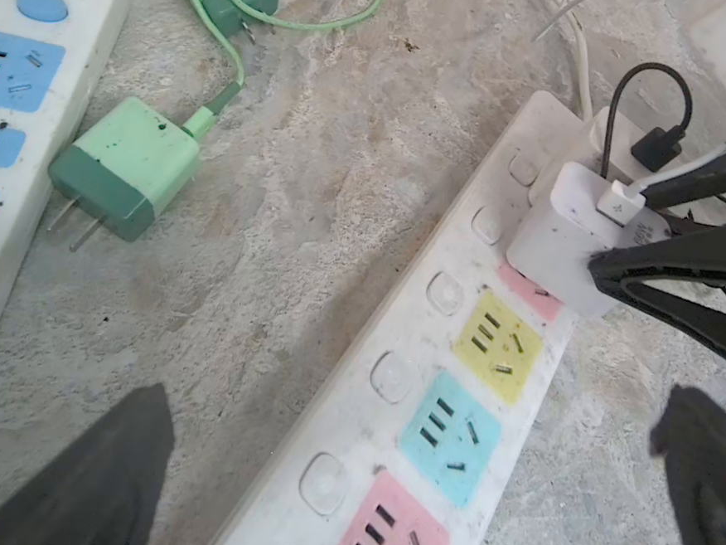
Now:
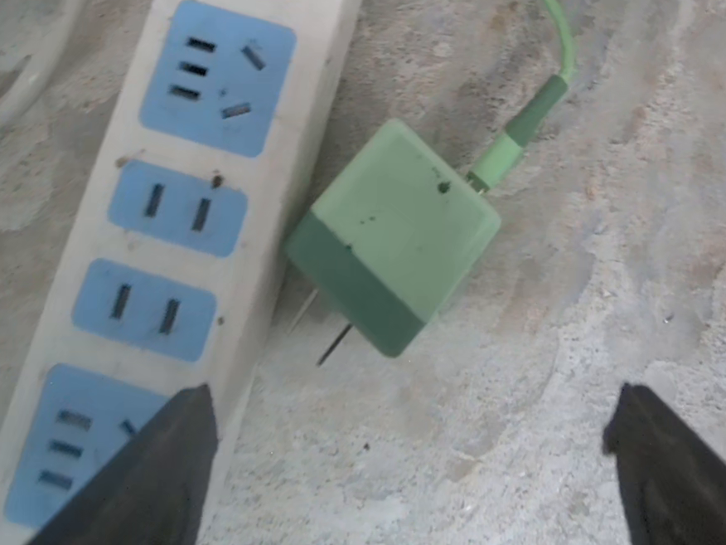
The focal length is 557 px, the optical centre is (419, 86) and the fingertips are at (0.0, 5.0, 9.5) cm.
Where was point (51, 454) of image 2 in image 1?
out of view
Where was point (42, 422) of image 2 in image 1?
out of view
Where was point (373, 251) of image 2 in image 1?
[115, 162]
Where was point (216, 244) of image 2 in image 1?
[0, 160]
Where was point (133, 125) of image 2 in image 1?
out of view
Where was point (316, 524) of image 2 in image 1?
[61, 379]
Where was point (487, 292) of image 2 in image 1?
[196, 214]
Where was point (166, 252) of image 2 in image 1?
out of view
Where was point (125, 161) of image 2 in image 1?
out of view
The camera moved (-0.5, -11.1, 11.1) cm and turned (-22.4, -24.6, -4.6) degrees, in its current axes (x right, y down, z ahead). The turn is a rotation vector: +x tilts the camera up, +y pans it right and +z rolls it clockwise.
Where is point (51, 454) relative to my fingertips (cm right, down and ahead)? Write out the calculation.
Same point in image 1: out of view, so can't triangulate
Depth by eye ≈ 12.9 cm
Right of the camera ≈ -8.5 cm
Down from the camera ≈ 8.0 cm
From the fingertips = (right, down, depth) − fingertips = (-8.5, 8.0, 12.9) − (0.0, 5.0, 9.5) = (-8.5, 3.0, 3.4) cm
Between the fingers? no
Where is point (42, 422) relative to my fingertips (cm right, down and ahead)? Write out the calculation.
Same point in image 1: out of view, so can't triangulate
Depth by eye ≈ 13.0 cm
Right of the camera ≈ -8.8 cm
Down from the camera ≈ 7.3 cm
From the fingertips = (right, down, depth) − fingertips = (-8.8, 7.3, 13.0) − (0.0, 5.0, 9.5) = (-8.8, 2.3, 3.5) cm
Between the fingers? no
